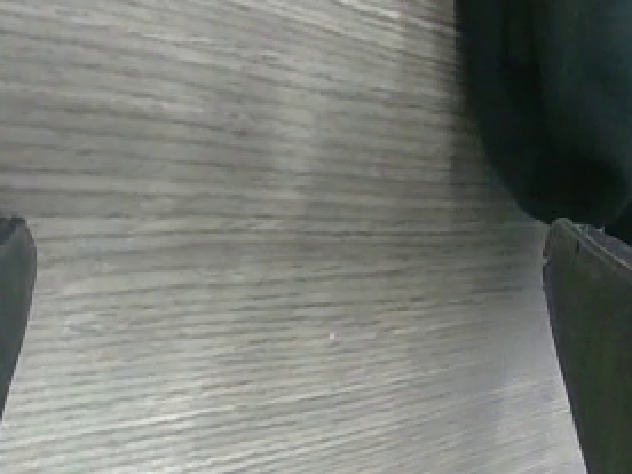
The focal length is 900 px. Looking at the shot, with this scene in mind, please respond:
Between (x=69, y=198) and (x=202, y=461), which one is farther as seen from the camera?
(x=202, y=461)

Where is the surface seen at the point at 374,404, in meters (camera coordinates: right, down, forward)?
(0.015, 0.043, 0.241)

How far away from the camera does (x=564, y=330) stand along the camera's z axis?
14.3 cm

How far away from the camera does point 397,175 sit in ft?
0.753

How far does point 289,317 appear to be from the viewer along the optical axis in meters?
0.210

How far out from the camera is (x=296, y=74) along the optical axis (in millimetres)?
196

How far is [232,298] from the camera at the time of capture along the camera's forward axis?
195 mm

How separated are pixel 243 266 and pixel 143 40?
56mm

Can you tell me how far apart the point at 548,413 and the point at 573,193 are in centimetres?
11.6

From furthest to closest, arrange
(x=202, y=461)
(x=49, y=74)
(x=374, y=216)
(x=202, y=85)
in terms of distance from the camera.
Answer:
(x=374, y=216), (x=202, y=461), (x=202, y=85), (x=49, y=74)

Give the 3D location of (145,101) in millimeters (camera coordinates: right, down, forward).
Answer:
(-32, -26, 168)

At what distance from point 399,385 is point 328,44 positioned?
0.097m

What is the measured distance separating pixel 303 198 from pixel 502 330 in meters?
0.106

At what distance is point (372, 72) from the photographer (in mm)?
215

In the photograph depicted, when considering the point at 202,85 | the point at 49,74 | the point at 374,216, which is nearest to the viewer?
the point at 49,74

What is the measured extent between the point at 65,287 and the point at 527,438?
0.638 ft

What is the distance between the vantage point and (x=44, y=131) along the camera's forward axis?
15.4 cm

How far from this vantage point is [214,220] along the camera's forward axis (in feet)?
0.613

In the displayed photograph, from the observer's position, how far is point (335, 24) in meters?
0.202

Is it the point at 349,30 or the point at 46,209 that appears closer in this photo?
the point at 46,209

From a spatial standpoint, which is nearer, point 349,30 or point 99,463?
point 99,463

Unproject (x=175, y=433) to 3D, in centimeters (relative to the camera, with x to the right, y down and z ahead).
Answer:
(-2.9, 4.0, 19.1)
